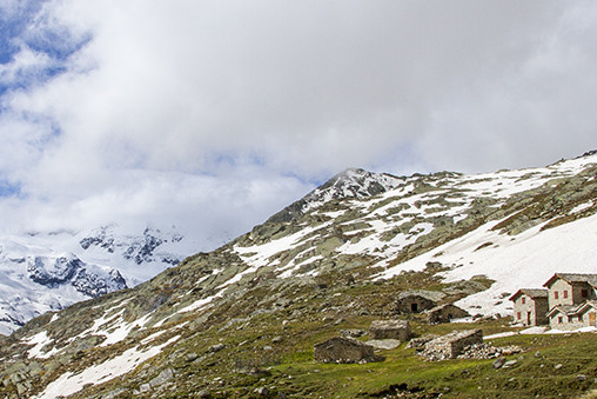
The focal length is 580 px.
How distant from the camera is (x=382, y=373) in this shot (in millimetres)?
48994

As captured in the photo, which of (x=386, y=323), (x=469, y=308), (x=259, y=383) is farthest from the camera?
(x=469, y=308)

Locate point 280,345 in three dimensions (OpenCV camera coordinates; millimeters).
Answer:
(-2466, 17787, 70529)

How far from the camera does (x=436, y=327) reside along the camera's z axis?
72980 millimetres

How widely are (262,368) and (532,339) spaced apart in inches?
939

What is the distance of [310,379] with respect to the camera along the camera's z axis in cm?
4806

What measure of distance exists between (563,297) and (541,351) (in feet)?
93.5

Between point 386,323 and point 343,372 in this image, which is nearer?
point 343,372

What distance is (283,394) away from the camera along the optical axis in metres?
43.5

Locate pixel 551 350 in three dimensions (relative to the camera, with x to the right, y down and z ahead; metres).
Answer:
(17.52, 10.94, 45.31)

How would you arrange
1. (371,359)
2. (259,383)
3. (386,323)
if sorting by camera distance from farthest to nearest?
(386,323) → (371,359) → (259,383)

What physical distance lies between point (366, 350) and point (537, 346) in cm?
1440

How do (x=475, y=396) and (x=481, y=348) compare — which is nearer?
(x=475, y=396)

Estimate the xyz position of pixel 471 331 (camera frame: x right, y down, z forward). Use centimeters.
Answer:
(1516, 1217, 5632)

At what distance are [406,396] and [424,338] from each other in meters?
23.4

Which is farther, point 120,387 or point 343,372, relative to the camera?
point 120,387

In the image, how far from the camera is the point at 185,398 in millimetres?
45265

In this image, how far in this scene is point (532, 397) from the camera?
36603 mm

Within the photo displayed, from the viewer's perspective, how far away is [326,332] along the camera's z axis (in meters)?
75.7

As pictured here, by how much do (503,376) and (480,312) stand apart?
44.2 meters

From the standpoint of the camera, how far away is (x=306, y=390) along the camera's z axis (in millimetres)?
45083

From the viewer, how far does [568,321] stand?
214ft

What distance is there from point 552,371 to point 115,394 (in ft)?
131
